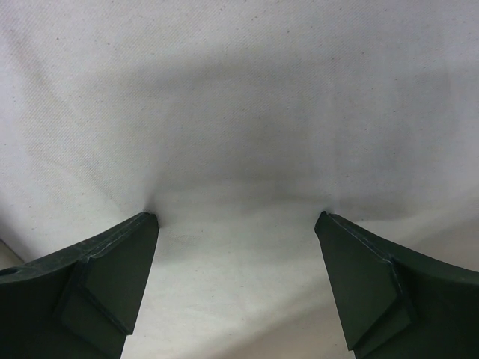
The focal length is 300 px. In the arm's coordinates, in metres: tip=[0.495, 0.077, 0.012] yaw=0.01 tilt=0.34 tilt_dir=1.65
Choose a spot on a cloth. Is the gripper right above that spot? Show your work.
Cloth: pixel (236, 119)
Going straight down, the gripper lands at: (230, 219)
Error right in the image ≈ 0.003 m
Error up in the image ≈ 0.053 m
Image right, in the arm's axes = (cos(yaw), sin(yaw)) = (cos(0.01), sin(0.01)) = (1.000, 0.010)
Image up, in the arm's axes = (-sin(yaw), cos(yaw)) = (-0.010, 1.000)
Move = error right · image right + error up · image up = 0.003 · (1.000, 0.010) + 0.053 · (-0.010, 1.000) = (0.002, 0.053) m
Goal = tip + move = (0.495, 0.077) + (0.002, 0.053) = (0.497, 0.130) m
Length of the move = √(0.002² + 0.053²) = 0.053 m
Lined up (within 0.02 m)? 0.053 ≥ 0.02, so no
